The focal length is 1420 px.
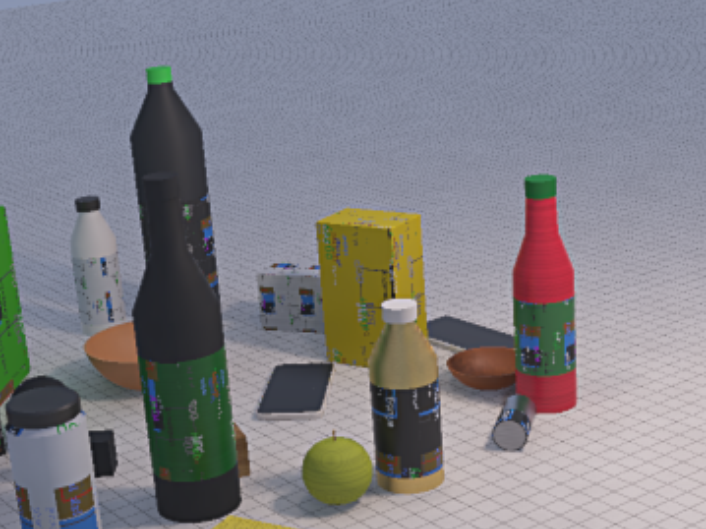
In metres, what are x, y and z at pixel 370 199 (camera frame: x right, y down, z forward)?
(0.028, -0.104, 2.292)

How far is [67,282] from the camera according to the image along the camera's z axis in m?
1.969

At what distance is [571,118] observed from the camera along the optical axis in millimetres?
2790

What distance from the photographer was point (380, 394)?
1232 millimetres

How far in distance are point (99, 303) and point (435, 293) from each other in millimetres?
420

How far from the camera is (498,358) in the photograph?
4.980ft

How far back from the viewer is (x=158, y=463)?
1220 mm

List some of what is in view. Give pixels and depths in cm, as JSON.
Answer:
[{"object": "phone", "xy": [465, 335], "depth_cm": 161.5}, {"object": "jar", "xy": [52, 470], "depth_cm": 115.7}]

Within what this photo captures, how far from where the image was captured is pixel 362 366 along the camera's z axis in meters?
1.561

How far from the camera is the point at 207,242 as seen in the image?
68.63 inches

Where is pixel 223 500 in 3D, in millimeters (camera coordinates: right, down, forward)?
(-113, 206, 1228)

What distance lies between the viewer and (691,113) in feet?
9.037
